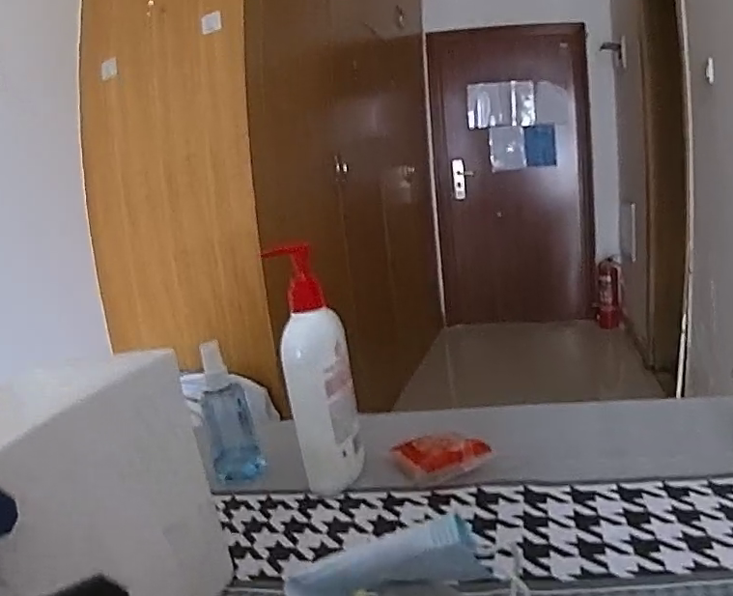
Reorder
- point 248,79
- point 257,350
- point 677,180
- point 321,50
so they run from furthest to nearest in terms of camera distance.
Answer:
point 677,180 → point 321,50 → point 257,350 → point 248,79

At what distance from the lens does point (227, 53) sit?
1487mm

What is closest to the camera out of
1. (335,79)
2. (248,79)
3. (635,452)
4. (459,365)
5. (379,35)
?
(635,452)

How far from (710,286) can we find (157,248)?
1.670 meters

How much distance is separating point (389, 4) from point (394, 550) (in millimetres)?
3172

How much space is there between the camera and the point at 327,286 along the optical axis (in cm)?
202.8

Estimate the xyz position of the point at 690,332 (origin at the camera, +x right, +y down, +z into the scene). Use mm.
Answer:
(1165, 89, 1929)

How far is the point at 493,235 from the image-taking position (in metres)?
3.848

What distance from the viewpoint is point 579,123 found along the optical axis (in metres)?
3.565

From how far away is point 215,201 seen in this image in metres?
1.572

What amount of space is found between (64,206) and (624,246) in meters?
3.000

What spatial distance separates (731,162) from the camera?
1.398 metres

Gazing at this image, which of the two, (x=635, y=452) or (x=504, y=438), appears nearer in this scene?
(x=635, y=452)

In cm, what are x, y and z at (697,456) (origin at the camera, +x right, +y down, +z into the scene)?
(26.9, 12.3, 41.6)

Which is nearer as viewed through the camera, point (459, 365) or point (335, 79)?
point (335, 79)

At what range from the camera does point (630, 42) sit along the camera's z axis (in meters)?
2.800

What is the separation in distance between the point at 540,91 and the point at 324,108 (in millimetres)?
2092

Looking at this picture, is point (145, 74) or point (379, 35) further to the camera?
point (379, 35)

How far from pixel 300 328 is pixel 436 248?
351.4 centimetres

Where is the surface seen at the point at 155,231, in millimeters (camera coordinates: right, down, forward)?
(-617, -216, 1643)

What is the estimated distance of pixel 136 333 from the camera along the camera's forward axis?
1.731 metres

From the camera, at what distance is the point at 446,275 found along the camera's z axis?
3.980m

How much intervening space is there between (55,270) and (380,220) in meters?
1.523
